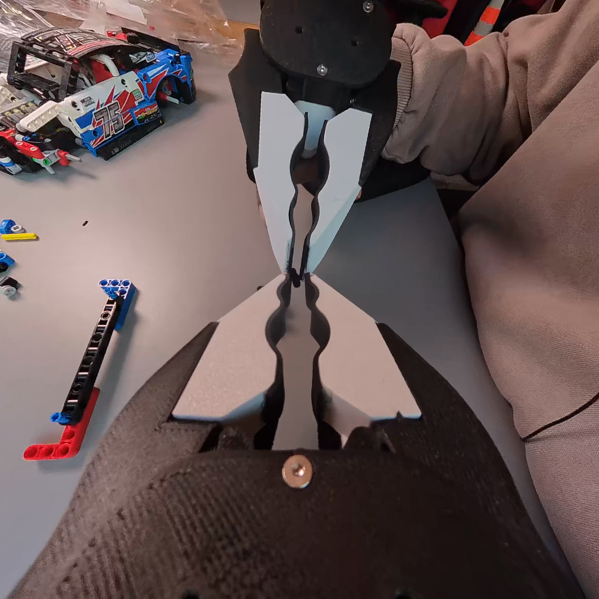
### i need the depth for the surface at (x=433, y=127)
A. 395 mm
B. 243 mm
C. 640 mm
D. 1037 mm
B. 243 mm

### Where along the depth axis is the surface at (x=103, y=198), counting from the camera?
A. 458 mm
B. 249 mm
C. 839 mm
D. 1540 mm
B. 249 mm

### If you measured from the camera, how much farther would the surface at (x=290, y=310) be than the surface at (x=512, y=557)?
A. 533 mm
B. 945 mm
C. 170 mm
D. 301 mm
C. 170 mm

